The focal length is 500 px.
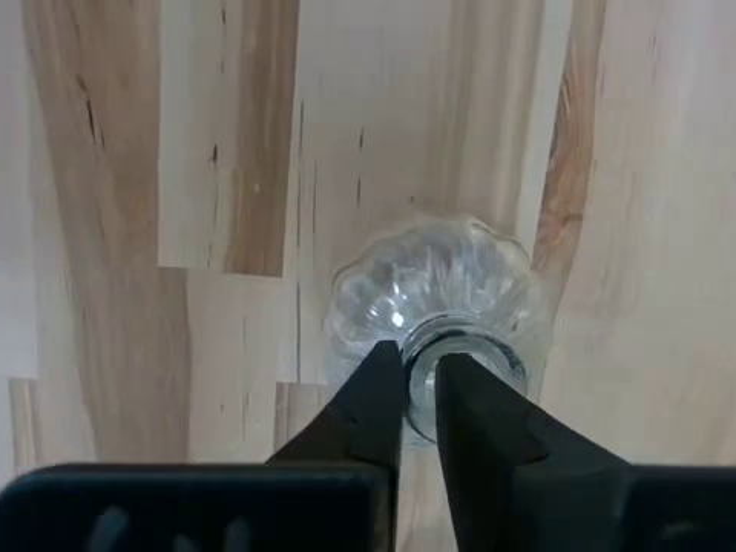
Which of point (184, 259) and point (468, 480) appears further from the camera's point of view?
point (184, 259)

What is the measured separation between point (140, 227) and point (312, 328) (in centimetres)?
6.9

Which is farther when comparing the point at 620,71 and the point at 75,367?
the point at 75,367

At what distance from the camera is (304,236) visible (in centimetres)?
17.4

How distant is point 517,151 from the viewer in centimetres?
16.8

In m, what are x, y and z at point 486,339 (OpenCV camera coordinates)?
(0.028, 0.015, 0.116)

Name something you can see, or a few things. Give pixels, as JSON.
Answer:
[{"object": "clear ribbed vase", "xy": [437, 299]}]

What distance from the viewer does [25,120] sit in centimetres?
16.6

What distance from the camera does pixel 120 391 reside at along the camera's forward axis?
7.32 inches

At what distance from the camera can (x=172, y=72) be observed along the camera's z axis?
16.2 centimetres

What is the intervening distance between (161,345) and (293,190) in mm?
75

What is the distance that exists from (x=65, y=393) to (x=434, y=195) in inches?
6.09

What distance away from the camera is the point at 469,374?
0.087m

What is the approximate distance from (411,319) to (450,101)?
0.081 metres

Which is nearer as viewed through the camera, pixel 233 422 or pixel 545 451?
pixel 545 451

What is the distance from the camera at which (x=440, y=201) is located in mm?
171

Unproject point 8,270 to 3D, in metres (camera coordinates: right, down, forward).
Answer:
(-0.127, -0.002, 0.176)

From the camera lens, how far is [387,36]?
16.0 centimetres
